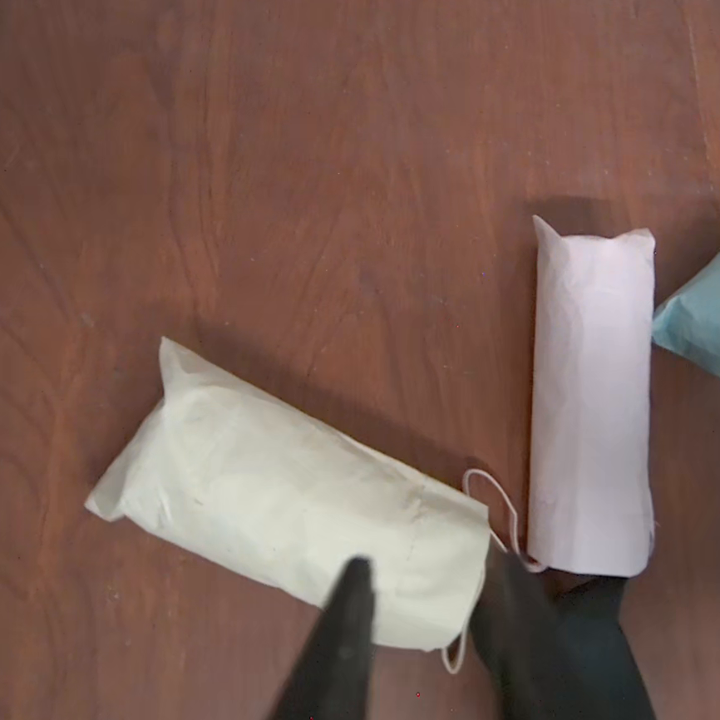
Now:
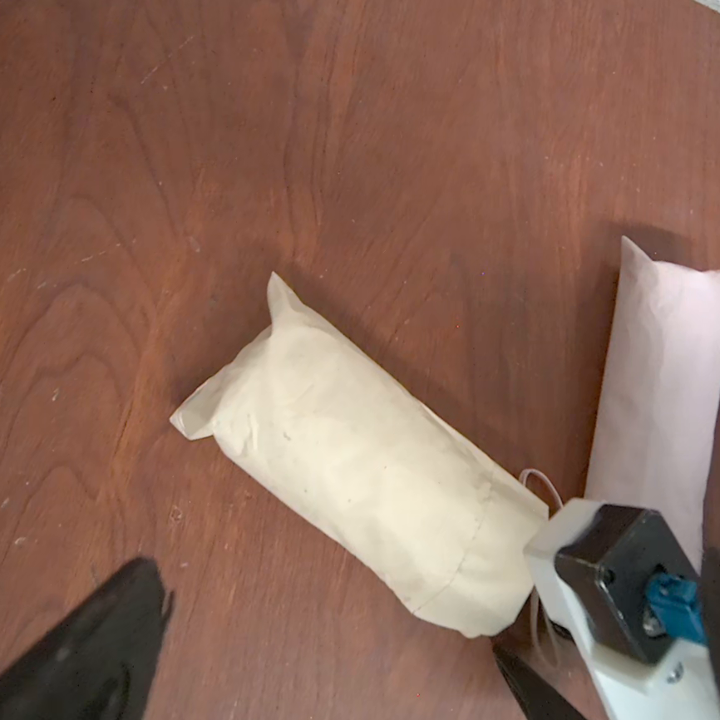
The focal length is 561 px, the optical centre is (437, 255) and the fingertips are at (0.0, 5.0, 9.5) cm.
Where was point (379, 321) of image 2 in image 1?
[295, 355]
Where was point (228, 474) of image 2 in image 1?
[158, 544]
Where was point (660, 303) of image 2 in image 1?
[574, 280]
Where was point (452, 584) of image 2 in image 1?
[394, 608]
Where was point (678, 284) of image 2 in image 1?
[590, 257]
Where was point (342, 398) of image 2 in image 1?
[249, 451]
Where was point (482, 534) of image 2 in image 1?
[417, 552]
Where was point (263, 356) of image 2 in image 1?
[161, 427]
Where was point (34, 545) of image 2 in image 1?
out of view
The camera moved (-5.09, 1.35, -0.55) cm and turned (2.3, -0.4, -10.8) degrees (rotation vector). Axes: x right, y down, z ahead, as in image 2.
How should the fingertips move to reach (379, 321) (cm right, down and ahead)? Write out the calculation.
Same point in image 1: (295, 355)
Lens distortion: small
With the camera's turn undone = (295, 355) rotated by (-2.3, 0.4, 10.8) degrees = (280, 350)
Disparity in x = 280 − 379 = -99 px
Pixels from centre = 280 − 437 = -157 px
Depth = (focal length × move right − pixels from centre × move ahead) ÷ disparity = (561 × (-5.09) − (-157) × (-0.55)) ÷ (-99) = (-2855.49 − 86.35) ÷ (-99) = -2941.84 ÷ (-99) = 29.7 cm
Right of the camera ≈ -3.1 cm
Down from the camera ≈ 3.3 cm
From the fingertips = (right, down, depth) − fingertips = (-3.1, 3.3, 29.7) − (0.0, 5.0, 9.5) = (-3.1, -1.7, 20.2) cm
Between the fingers? no
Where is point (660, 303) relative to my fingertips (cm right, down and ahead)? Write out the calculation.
Same point in image 1: (574, 280)
Lens distortion: small
With the camera's turn undone = (574, 280) rotated by (-2.3, 0.4, 10.8) degrees = (569, 328)
Disparity in x = 569 − 660 = -91 px
Pixels from centre = 569 − 437 = 132 px
Depth = (focal length × move right − pixels from centre × move ahead) ÷ disparity = (561 × (-5.09) − 132 × (-0.55)) ÷ (-91) = (-2855.49 − (-72.6)) ÷ (-91) = -2782.89 ÷ (-91) = 30.6 cm
Right of the camera = (x − centre x) × depth ÷ focal length = (660 − 437) × 30.6 ÷ 561 = 12.2 cm
Down from the camera = (y − centre y) × depth ÷ focal length = (303 − 255) × 30.6 ÷ 561 = 2.6 cm
From the fingertips = (right, down, depth) − fingertips = (12.2, 2.6, 30.6) − (0.0, 5.0, 9.5) = (12.2, -2.4, 21.1) cm
Between the fingers? no
